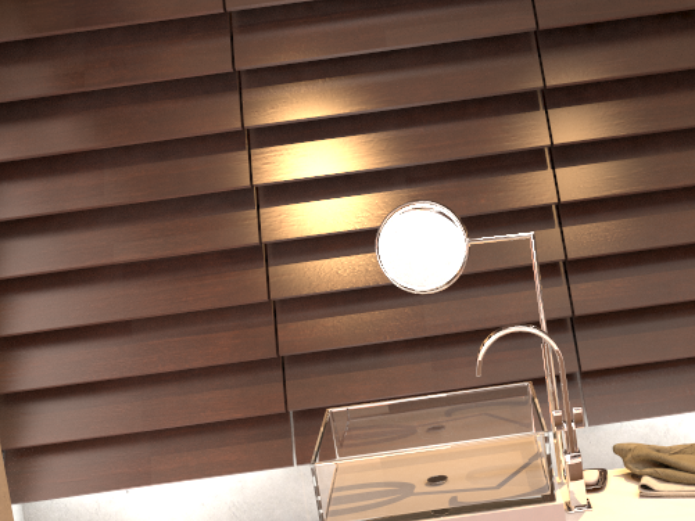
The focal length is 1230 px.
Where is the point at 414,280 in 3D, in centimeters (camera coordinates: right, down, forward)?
(13, 4, 238)

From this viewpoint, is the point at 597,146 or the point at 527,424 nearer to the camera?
the point at 527,424

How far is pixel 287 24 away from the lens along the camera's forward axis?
3.99 meters

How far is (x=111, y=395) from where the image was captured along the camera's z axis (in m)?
4.22

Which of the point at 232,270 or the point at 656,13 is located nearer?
the point at 656,13

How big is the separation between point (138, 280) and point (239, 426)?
0.60 meters

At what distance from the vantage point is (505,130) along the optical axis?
397 cm

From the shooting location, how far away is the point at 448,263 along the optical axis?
238 cm

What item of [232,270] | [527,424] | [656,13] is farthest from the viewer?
[232,270]

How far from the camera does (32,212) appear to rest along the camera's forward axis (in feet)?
13.4

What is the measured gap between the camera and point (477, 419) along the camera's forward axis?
7.97ft

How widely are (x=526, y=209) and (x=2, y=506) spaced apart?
1.94 metres

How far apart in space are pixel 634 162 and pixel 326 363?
1.22 m

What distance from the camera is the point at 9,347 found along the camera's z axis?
13.9ft

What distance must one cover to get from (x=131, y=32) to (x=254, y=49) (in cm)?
42

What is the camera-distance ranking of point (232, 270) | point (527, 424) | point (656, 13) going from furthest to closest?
point (232, 270) → point (656, 13) → point (527, 424)

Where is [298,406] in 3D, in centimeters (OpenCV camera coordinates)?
(-16, 48, 412)

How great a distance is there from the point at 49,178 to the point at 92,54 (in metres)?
0.43

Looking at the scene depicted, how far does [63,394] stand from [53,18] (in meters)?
1.25

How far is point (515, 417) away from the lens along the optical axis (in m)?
2.42

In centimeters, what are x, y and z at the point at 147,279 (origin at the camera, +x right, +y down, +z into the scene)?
(-66, 6, 415)

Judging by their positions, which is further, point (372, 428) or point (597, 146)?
point (597, 146)

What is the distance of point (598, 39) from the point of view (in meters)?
3.94
